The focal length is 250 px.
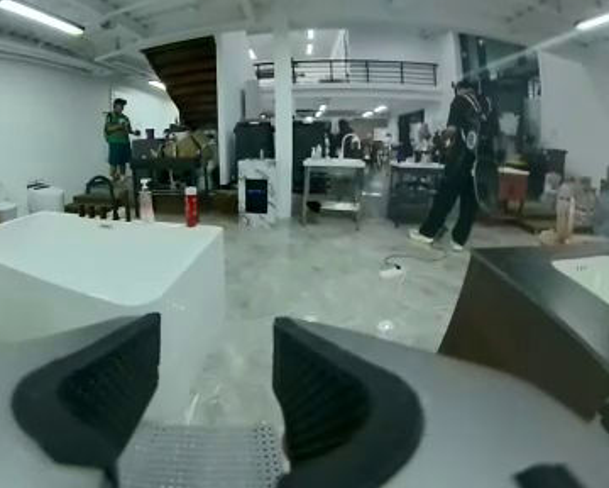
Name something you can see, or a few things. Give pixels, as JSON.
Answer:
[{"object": "mat", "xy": [200, 473]}]

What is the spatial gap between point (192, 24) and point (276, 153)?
2.280 m

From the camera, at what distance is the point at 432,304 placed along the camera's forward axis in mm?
1806

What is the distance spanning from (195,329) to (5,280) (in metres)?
0.857

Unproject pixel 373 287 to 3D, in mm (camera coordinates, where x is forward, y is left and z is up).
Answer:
(1977, -506, -318)

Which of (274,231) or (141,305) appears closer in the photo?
(141,305)

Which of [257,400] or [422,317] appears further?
[422,317]

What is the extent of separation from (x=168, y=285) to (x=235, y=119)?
3709mm

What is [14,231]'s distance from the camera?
2.747 feet

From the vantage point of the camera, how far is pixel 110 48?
2.417m

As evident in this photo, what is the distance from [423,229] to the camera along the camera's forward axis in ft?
9.573

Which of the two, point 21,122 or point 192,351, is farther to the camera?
point 21,122

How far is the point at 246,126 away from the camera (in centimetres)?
316.8

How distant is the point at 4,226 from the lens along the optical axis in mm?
861

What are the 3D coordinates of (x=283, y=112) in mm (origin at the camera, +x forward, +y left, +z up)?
(2953, 196, 1633)

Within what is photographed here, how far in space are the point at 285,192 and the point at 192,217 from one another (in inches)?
86.74

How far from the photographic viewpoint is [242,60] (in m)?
3.884

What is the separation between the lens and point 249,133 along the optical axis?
320.4 centimetres
